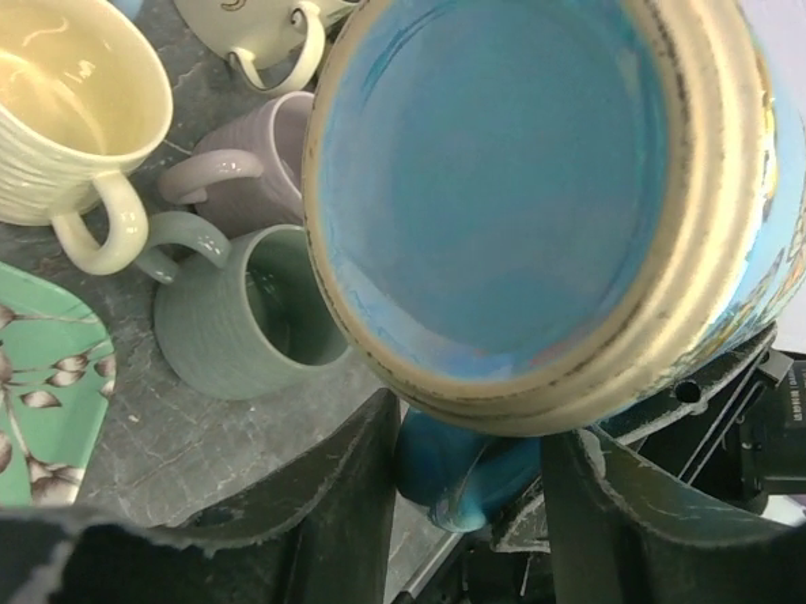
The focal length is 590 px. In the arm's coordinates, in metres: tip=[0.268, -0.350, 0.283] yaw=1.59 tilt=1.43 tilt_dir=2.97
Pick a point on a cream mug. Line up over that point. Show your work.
Cream mug: at (33, 89)
Spot straight below the gripper: (51, 504)
Error right in the picture ≈ -0.071 m
Error up in the picture ≈ 0.216 m
Picture right, in the arm's axes = (cos(yaw), sin(yaw)) = (cos(1.59), sin(1.59)) = (-0.019, 1.000)
Picture up, in the arm's axes = (-sin(yaw), cos(yaw)) = (-1.000, -0.019)
Move = error right · picture right + error up · picture up = -0.071 · (-0.019, 1.000) + 0.216 · (-1.000, -0.019) = (-0.215, -0.075) m
Goal = tip + move = (0.268, -0.350) + (-0.215, -0.075) = (0.053, -0.425) m
Length of the move = √((-0.215)² + (-0.075)²) = 0.228 m
Lined up to begin with (within 0.02 m)? 0.228 ≥ 0.02, so no
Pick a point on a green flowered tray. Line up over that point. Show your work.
Green flowered tray: at (0, 343)
Spot straight below the gripper: (51, 504)
Error right in the picture ≈ -0.041 m
Error up in the picture ≈ 0.073 m
Picture right, in the arm's axes = (cos(yaw), sin(yaw)) = (cos(1.59), sin(1.59)) = (-0.019, 1.000)
Picture up, in the arm's axes = (-sin(yaw), cos(yaw)) = (-1.000, -0.019)
Move = error right · picture right + error up · picture up = -0.041 · (-0.019, 1.000) + 0.073 · (-1.000, -0.019) = (-0.072, -0.042) m
Goal = tip + move = (0.268, -0.350) + (-0.072, -0.042) = (0.196, -0.392) m
Length of the move = √((-0.072)² + (-0.042)²) = 0.083 m
Lined up to begin with (within 0.02 m)? 0.083 ≥ 0.02, so no
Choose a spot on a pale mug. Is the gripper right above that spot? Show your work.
Pale mug: at (237, 177)
Spot straight below the gripper: (51, 504)
Error right in the picture ≈ 0.031 m
Error up in the picture ≈ 0.197 m
Picture right, in the arm's axes = (cos(yaw), sin(yaw)) = (cos(1.59), sin(1.59)) = (-0.019, 1.000)
Picture up, in the arm's axes = (-sin(yaw), cos(yaw)) = (-1.000, -0.019)
Move = error right · picture right + error up · picture up = 0.031 · (-0.019, 1.000) + 0.197 · (-1.000, -0.019) = (-0.198, 0.027) m
Goal = tip + move = (0.268, -0.350) + (-0.198, 0.027) = (0.070, -0.323) m
Length of the move = √((-0.198)² + 0.027²) = 0.200 m
Lined up (within 0.02 m)? 0.200 ≥ 0.02, so no
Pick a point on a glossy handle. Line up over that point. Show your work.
Glossy handle: at (101, 259)
Spot straight below the gripper: (51, 504)
Error right in the picture ≈ -0.023 m, ignoring height (the point only appears right of the landing spot because of the viewpoint)
Error up in the picture ≈ 0.115 m
Picture right, in the arm's axes = (cos(yaw), sin(yaw)) = (cos(1.59), sin(1.59)) = (-0.019, 1.000)
Picture up, in the arm's axes = (-sin(yaw), cos(yaw)) = (-1.000, -0.019)
Move = error right · picture right + error up · picture up = -0.023 · (-0.019, 1.000) + 0.115 · (-1.000, -0.019) = (-0.115, -0.025) m
Goal = tip + move = (0.268, -0.350) + (-0.115, -0.025) = (0.153, -0.375) m
Length of the move = √((-0.115)² + (-0.025)²) = 0.118 m
Lined up to begin with (within 0.02 m)? 0.118 ≥ 0.02, so no
